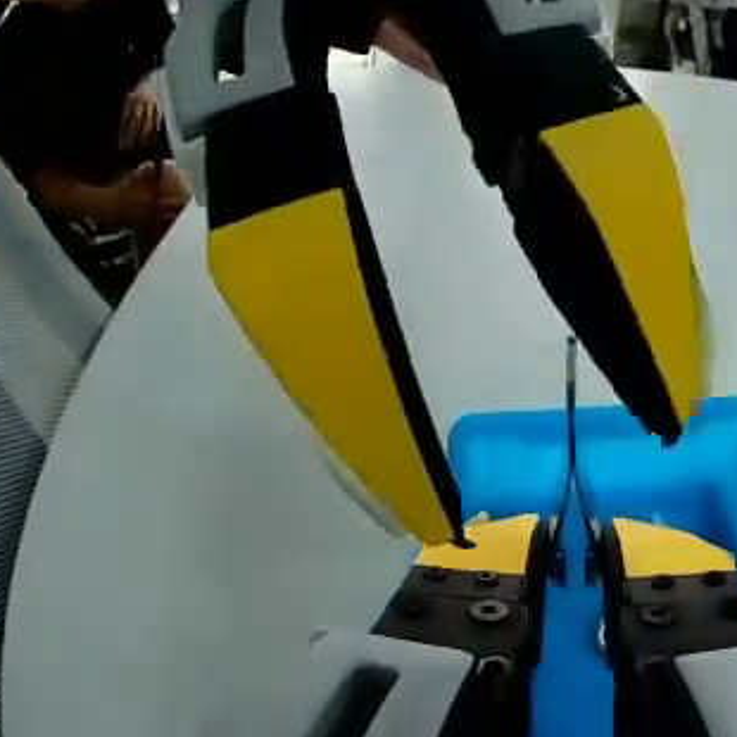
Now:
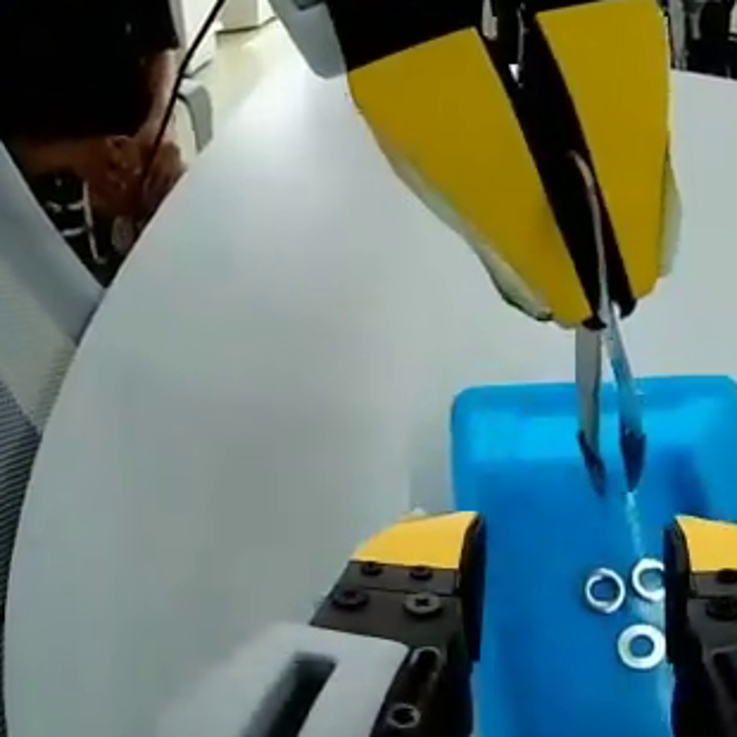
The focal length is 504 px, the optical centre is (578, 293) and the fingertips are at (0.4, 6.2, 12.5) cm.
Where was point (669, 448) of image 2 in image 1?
[696, 475]
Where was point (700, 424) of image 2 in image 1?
[728, 449]
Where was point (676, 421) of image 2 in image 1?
[702, 447]
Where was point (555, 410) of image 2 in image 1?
[560, 435]
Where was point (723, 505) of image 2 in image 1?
out of view
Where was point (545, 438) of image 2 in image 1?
[554, 465]
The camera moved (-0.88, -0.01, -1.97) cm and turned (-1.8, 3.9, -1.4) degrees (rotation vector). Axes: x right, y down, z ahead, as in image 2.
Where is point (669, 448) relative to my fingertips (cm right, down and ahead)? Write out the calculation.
In image 1: (696, 475)
Lens distortion: too large to triangulate
Estimated depth ~ 23.2 cm
Right of the camera ~ 4.4 cm
Down from the camera ~ 7.5 cm
From the fingertips = (right, down, depth) - fingertips = (4.4, 7.5, 23.2) - (0.4, 6.2, 12.5) = (4.0, 1.3, 10.7) cm
Is that point where the fingertips would close? no
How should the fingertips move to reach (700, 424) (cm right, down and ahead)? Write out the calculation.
In image 1: (728, 449)
Lens distortion: too large to triangulate
Estimated depth ~ 22.2 cm
Right of the camera ~ 5.6 cm
Down from the camera ~ 6.0 cm
From the fingertips = (right, down, depth) - fingertips = (5.6, 6.0, 22.2) - (0.4, 6.2, 12.5) = (5.2, -0.2, 9.7) cm
Is that point where the fingertips would close? no
